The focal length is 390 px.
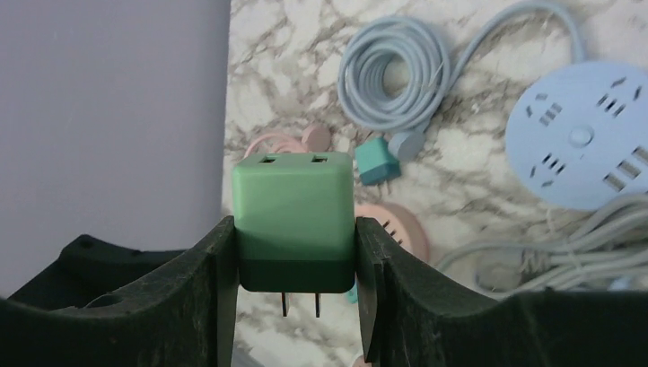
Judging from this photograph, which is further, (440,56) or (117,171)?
(117,171)

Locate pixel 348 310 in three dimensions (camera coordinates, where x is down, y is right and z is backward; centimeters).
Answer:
(15.8, 3.1, -48.7)

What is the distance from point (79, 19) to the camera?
56.1 cm

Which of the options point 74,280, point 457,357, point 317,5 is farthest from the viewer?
point 317,5

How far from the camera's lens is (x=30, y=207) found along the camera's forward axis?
0.54 metres

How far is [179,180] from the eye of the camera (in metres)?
0.69

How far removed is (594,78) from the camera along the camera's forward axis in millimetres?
275

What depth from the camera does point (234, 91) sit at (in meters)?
0.67

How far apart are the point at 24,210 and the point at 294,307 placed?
16.04 inches

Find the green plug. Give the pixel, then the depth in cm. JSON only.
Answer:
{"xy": [294, 219], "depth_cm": 12.5}

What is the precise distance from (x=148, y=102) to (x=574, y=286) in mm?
631

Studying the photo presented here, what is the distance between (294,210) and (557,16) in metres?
0.31

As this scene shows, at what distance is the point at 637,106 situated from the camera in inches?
10.15

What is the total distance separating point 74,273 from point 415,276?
0.725 ft

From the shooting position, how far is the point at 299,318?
0.56 m

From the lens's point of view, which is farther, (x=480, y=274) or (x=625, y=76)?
(x=480, y=274)

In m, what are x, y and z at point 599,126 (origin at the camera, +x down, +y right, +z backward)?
(-0.040, 0.194, -0.273)

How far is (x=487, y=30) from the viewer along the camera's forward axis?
351 mm
